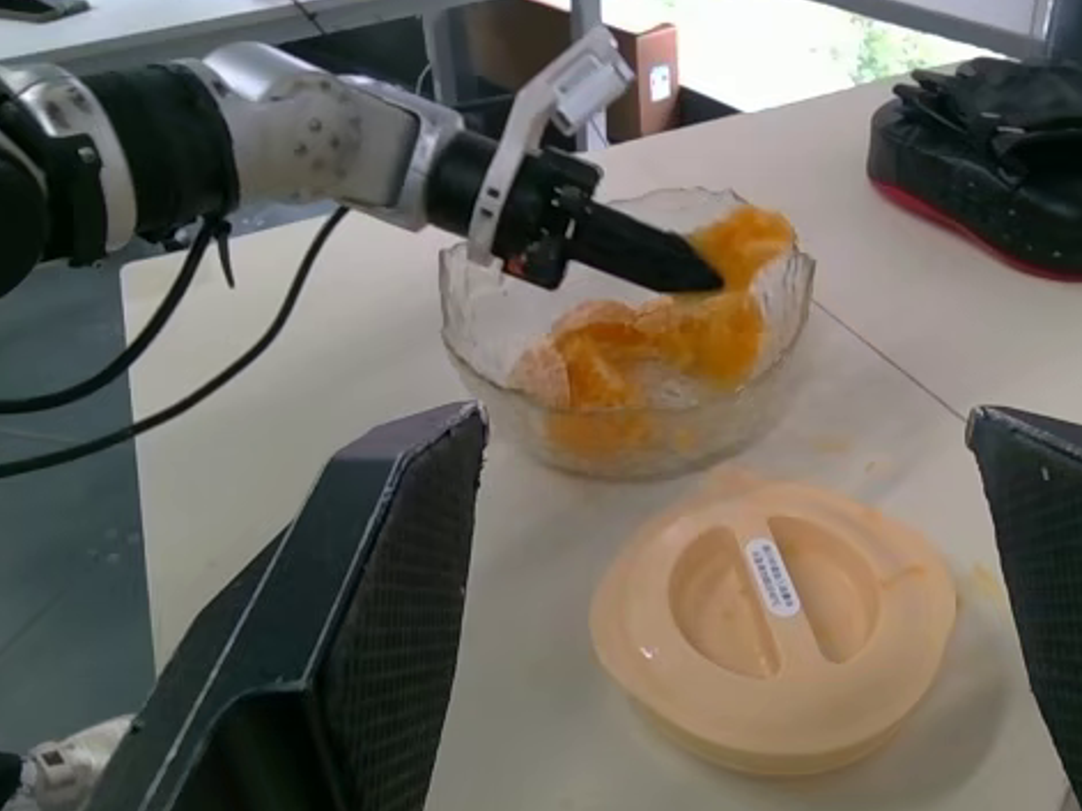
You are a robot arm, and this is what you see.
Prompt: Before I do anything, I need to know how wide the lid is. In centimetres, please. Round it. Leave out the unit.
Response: 12

